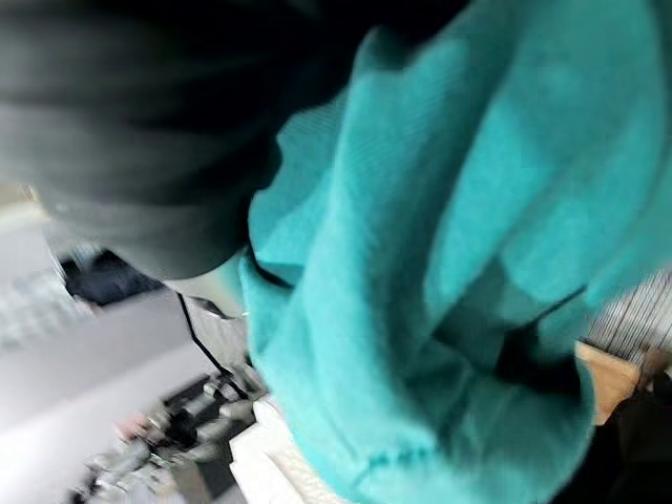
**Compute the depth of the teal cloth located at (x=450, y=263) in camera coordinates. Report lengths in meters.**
About 0.08m.

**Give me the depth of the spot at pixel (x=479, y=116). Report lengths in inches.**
About 3in.

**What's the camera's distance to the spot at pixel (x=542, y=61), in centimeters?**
About 7cm.

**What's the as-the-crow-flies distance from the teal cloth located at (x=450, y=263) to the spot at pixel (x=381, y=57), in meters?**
About 0.05m.

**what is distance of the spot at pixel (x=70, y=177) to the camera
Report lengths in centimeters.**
About 8cm.

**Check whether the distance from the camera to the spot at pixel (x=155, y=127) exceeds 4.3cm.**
Yes.

